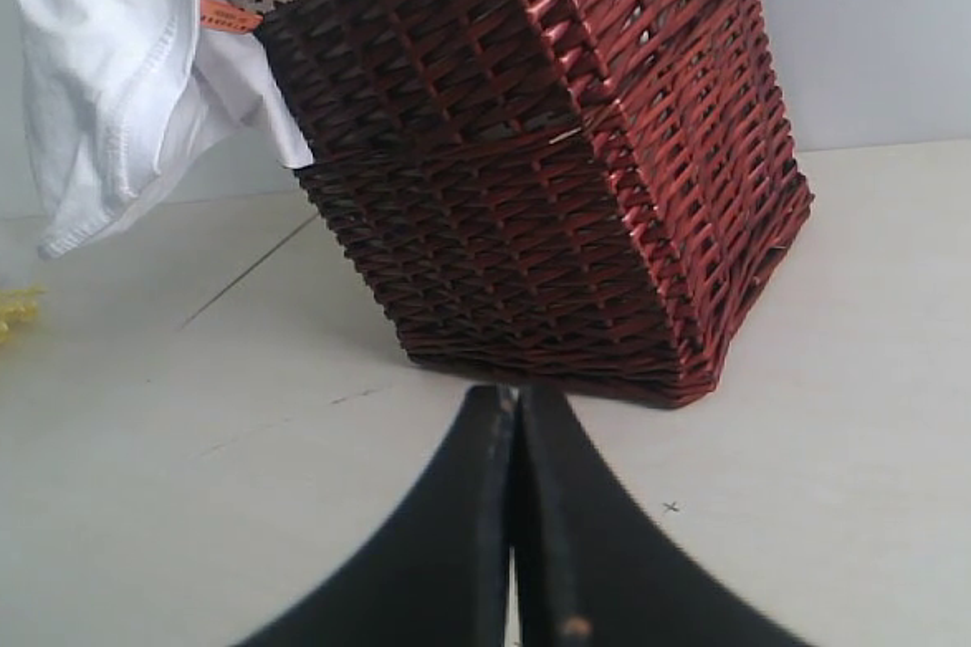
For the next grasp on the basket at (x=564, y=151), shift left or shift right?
Right

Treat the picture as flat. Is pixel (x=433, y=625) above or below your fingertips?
Below

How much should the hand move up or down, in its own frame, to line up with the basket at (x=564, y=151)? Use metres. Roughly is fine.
0.05 m down

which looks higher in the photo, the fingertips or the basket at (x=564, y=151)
The basket at (x=564, y=151)

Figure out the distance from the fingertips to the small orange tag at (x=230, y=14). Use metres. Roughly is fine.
0.43 m

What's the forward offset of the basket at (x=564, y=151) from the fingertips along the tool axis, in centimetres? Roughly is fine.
32 cm

